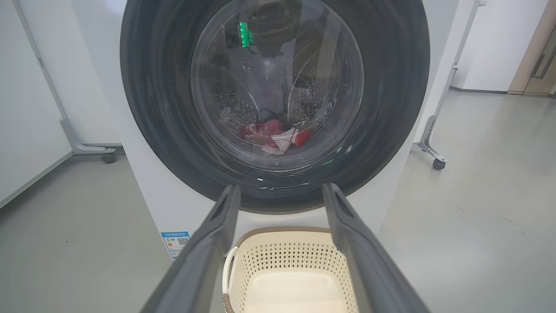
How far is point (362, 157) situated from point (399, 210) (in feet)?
1.69

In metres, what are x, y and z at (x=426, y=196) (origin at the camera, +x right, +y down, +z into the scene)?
(0.595, 0.174, 0.842)

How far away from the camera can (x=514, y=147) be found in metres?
1.27

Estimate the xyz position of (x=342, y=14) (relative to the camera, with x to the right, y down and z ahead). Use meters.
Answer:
(0.093, -0.199, 0.301)

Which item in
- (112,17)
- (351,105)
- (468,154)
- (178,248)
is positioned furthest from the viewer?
(468,154)

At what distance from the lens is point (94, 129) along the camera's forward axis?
94.2 cm

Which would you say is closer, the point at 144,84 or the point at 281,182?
the point at 144,84

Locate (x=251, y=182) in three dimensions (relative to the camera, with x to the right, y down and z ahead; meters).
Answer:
(-0.049, 0.058, 0.410)

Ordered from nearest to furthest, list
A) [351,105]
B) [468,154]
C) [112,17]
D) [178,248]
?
[112,17]
[351,105]
[178,248]
[468,154]

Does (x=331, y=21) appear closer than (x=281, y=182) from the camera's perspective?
Yes

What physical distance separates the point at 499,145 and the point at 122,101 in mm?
1906

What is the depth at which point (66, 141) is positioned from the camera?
0.95 meters

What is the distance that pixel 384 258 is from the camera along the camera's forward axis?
0.06 m

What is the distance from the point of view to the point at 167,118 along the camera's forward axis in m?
0.34

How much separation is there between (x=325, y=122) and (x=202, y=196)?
30.3cm

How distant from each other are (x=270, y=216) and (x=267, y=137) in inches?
7.14

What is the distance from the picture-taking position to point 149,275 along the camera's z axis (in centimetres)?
52.5

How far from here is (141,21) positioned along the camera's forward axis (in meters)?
0.26

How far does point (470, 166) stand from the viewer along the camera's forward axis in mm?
1058

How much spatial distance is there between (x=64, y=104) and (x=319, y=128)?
1090 millimetres

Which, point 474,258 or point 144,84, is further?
point 474,258

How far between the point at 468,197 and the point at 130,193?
4.415 ft

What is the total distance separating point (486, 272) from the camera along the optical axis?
21.62 inches
